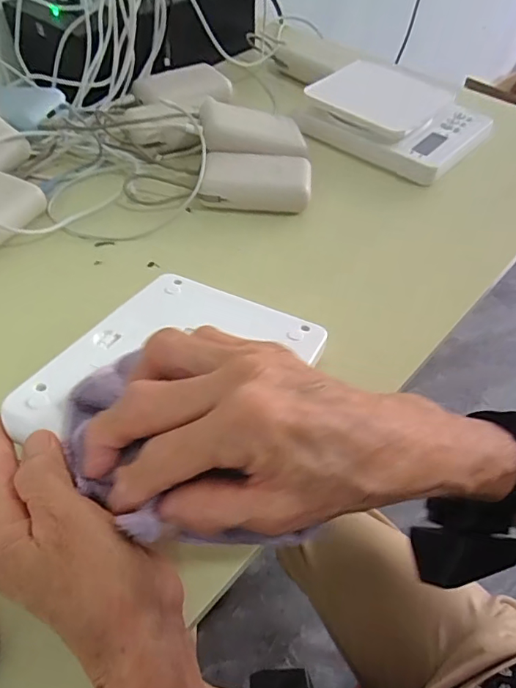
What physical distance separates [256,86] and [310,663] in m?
0.923

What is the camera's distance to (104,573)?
18.3 centimetres

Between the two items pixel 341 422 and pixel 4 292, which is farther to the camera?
pixel 4 292

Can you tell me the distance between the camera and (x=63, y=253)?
1.391ft

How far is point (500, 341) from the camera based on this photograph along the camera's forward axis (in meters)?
1.412

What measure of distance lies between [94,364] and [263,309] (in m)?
0.127

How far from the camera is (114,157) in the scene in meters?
0.524

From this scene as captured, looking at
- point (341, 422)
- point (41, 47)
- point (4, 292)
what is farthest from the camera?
point (41, 47)

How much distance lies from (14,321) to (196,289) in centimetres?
14.3

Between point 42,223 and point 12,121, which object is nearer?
point 42,223

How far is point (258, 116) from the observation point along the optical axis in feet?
1.717

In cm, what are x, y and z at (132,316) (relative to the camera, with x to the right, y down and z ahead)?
(-8.3, -1.5, 32.3)

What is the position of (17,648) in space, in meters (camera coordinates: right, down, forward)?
(-0.121, 0.153, 0.220)

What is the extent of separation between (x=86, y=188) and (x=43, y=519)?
38.0 centimetres

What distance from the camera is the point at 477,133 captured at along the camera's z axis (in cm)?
54.5

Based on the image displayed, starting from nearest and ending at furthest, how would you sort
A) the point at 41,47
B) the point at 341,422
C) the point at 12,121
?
the point at 341,422 → the point at 12,121 → the point at 41,47

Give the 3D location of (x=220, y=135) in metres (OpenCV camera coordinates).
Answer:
(-0.036, -0.190, 0.493)

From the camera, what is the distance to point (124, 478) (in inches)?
7.88

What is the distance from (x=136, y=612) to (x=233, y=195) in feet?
1.215

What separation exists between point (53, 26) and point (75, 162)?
0.160m

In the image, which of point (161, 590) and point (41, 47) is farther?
point (41, 47)

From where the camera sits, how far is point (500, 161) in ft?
2.279

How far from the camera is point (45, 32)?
587 millimetres
